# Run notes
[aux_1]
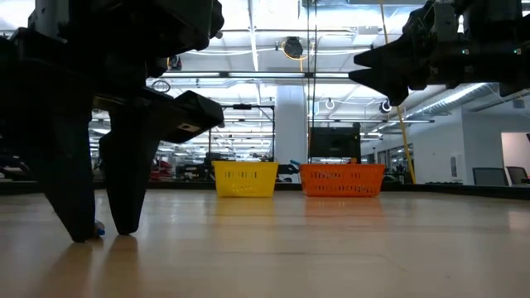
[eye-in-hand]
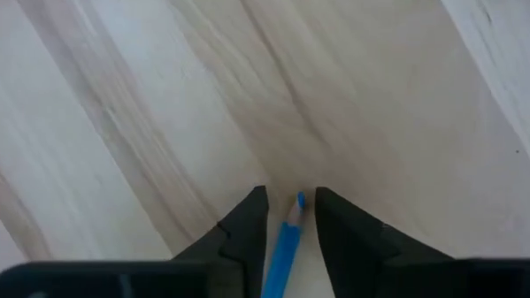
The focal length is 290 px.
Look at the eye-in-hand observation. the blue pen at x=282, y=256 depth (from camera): 106 millimetres
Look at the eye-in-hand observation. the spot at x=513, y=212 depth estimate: 112 millimetres
